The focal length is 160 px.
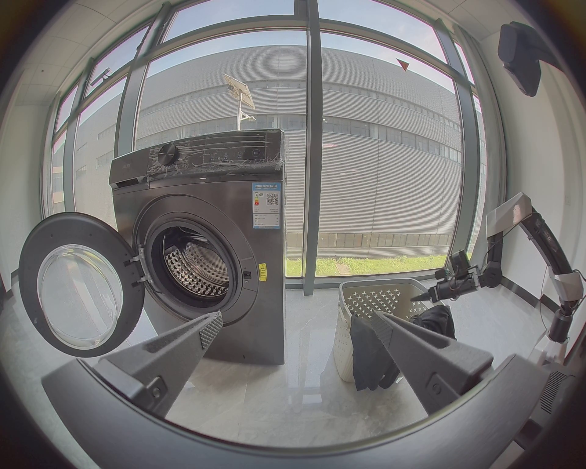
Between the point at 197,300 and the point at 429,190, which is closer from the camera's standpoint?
the point at 197,300

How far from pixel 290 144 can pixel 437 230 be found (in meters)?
1.420

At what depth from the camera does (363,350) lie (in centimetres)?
35.4

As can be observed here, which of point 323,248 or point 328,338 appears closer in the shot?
point 328,338

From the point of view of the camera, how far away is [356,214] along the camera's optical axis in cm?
104.5

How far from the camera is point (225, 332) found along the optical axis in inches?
19.57

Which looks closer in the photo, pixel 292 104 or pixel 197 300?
pixel 197 300

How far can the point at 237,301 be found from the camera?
0.461 m

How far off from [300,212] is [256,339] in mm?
758

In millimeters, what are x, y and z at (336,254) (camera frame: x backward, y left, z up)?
(-1133, -315, -142)

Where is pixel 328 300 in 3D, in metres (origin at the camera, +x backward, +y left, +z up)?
(-1.038, -0.244, -0.454)

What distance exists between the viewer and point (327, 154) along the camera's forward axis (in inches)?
36.33

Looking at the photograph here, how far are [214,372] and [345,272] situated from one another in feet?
3.461

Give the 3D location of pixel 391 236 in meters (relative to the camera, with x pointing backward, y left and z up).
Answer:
(-1.107, -0.760, -0.013)

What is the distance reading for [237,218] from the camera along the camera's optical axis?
0.384 meters

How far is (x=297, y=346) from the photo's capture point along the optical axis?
68.6 centimetres

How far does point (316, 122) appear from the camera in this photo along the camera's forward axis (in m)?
0.778

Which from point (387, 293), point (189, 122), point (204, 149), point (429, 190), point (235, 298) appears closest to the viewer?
point (204, 149)

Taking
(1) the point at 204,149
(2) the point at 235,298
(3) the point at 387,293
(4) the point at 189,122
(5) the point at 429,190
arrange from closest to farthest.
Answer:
(1) the point at 204,149
(2) the point at 235,298
(3) the point at 387,293
(4) the point at 189,122
(5) the point at 429,190

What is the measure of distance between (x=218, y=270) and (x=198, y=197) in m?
0.442

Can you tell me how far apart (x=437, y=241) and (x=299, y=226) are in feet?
4.247

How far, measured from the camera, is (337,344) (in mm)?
580

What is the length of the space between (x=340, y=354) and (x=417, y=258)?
1.157 m
